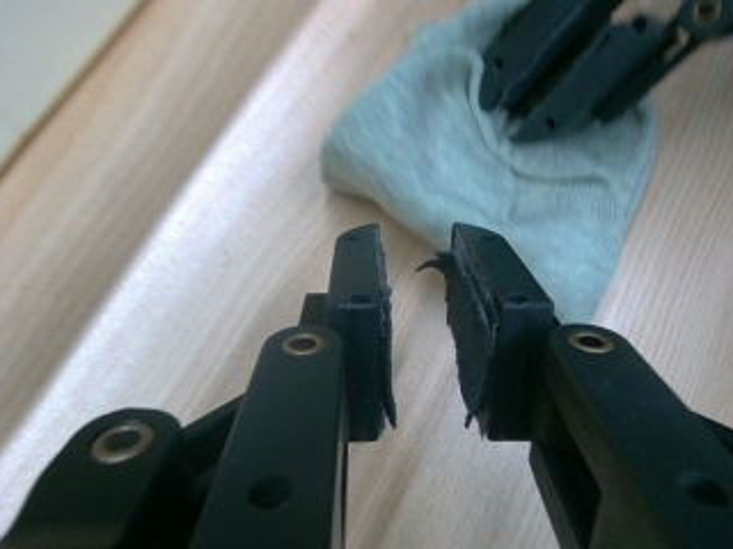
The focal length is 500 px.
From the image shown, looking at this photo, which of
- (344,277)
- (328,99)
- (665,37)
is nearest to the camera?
(344,277)

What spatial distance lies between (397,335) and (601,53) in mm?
83

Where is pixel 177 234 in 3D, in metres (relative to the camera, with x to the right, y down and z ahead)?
(-0.051, -0.011, 0.136)

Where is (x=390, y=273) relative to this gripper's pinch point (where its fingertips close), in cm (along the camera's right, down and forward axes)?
(-0.6, -0.2, 2.6)

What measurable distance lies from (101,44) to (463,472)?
6.12 inches

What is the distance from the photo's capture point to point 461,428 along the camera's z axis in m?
0.130

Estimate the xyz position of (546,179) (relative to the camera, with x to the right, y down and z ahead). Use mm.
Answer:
(44, -23, 120)

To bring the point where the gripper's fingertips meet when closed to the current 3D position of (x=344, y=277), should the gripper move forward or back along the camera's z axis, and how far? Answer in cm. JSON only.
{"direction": "back", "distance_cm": 2.8}

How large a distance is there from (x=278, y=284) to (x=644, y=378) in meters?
0.095

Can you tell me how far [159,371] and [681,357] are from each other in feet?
0.471

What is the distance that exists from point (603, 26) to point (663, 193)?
0.214 ft

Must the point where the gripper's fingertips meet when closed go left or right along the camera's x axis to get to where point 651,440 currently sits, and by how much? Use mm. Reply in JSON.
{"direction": "right", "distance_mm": 18}

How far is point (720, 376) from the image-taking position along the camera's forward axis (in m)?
0.139

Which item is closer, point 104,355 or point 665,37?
point 665,37

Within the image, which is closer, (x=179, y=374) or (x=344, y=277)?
(x=344, y=277)

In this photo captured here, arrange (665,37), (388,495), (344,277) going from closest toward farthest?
(344,277)
(665,37)
(388,495)

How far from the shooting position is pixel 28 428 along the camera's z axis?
0.398 ft

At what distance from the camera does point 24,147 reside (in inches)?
5.41

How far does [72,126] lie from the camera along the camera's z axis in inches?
5.58

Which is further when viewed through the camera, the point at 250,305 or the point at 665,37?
the point at 250,305

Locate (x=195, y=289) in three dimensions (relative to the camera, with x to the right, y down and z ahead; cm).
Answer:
(-4.5, 0.4, 13.3)

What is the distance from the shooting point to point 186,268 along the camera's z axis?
0.440 ft

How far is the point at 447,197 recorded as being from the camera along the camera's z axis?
108 millimetres

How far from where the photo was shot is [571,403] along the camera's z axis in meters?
0.063

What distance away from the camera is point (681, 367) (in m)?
0.139

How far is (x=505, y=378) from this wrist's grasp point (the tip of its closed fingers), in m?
0.038

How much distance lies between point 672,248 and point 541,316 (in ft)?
0.333
